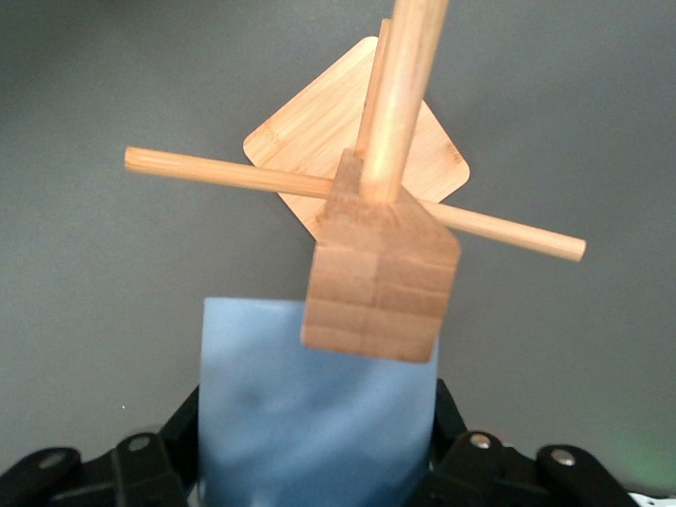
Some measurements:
- Does the gap between the lens and pixel (x=569, y=41) exceed 200 millimeters? True or false?
- True
- need distance pixel (x=589, y=406) to pixel (x=262, y=59)
Roughly is fine.
- 523 millimeters
- Estimate the camera's range to pixel (x=262, y=212). Roughly is fine.
- 421 millimeters
- Which one is more distant from the lens: pixel (x=262, y=59) or pixel (x=589, y=406)?
- Pixel (x=589, y=406)
- which of pixel (x=172, y=39) and pixel (x=409, y=370) does the camera see from farther away
- Pixel (x=172, y=39)
- How far off is pixel (x=262, y=212) from pixel (x=409, y=370)? Roughly is fine.
- 338 millimeters
- Estimate, in the real 3D scene, the distance from pixel (x=172, y=39) to pixel (x=569, y=41). Roughly is fine.
- 368 millimeters
